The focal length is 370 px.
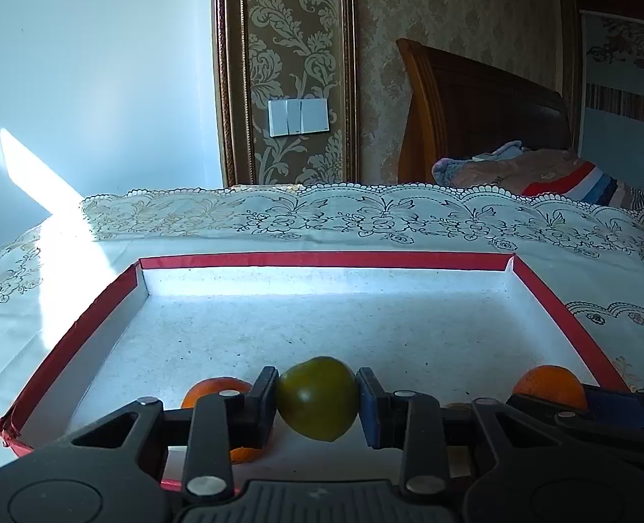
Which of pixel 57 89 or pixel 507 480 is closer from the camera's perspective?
pixel 507 480

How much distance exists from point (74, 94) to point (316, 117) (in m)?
0.587

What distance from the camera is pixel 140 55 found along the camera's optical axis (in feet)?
2.115

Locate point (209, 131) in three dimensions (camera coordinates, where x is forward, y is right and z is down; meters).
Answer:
(0.774, -0.248, -0.293)

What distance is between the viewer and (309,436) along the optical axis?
0.129m

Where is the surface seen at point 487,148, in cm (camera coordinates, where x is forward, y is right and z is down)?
(131.8, 64.6, -44.9)

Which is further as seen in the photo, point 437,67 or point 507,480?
point 437,67

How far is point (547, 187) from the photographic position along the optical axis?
1047mm

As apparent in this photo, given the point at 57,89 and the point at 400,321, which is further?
the point at 57,89

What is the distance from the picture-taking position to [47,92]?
0.557 meters

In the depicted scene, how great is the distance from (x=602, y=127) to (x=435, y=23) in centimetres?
252.2

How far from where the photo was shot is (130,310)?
0.261 meters

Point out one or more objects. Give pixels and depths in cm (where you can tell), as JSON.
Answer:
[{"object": "green tomato", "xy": [316, 397], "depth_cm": 12.6}, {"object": "light switch", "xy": [296, 116], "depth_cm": 87.0}, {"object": "wooden headboard", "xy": [476, 119], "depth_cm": 125.2}, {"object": "orange fruit", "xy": [216, 389]}]

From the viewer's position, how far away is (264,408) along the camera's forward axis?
0.109 m

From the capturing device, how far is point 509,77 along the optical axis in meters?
1.480

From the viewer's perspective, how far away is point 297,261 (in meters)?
0.287

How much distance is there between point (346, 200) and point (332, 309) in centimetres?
27.7

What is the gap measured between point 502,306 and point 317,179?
2.528 ft
